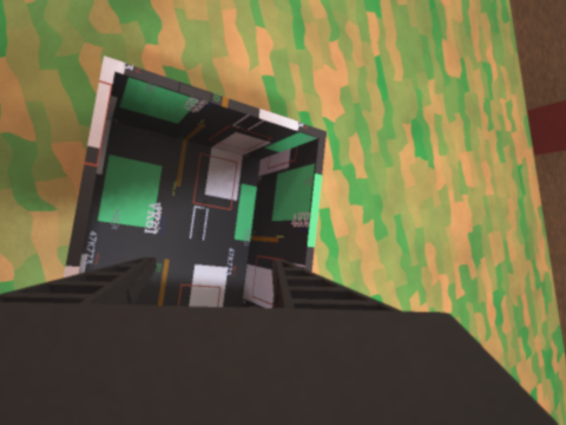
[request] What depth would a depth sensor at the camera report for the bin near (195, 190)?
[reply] 9.1 inches
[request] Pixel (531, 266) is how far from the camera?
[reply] 18.7 inches
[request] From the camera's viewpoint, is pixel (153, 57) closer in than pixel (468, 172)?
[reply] yes
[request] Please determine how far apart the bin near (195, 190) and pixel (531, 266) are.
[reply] 18.4 inches
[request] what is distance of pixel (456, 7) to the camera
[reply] 16.1 inches
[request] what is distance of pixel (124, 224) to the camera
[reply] 8.1 inches
